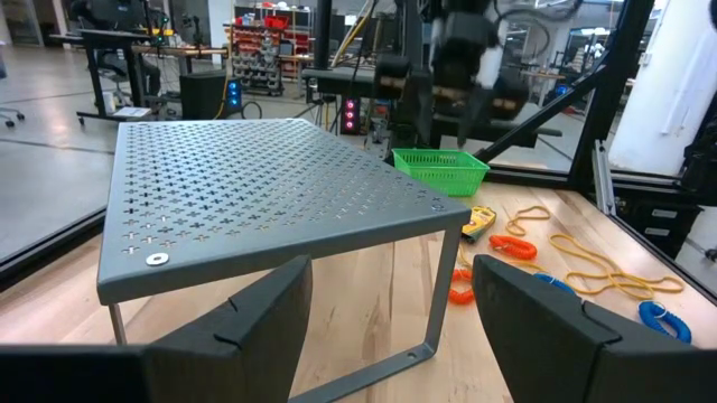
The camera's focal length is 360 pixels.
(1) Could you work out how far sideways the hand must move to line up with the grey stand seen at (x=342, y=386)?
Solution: 0.025 metres to the left
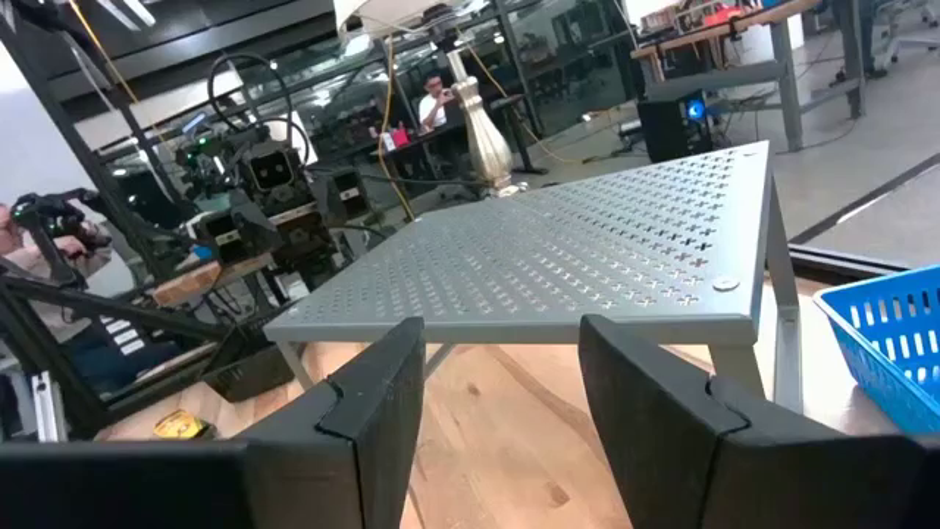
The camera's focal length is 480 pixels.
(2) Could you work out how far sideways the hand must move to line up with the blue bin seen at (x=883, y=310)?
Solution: 0.237 metres to the right
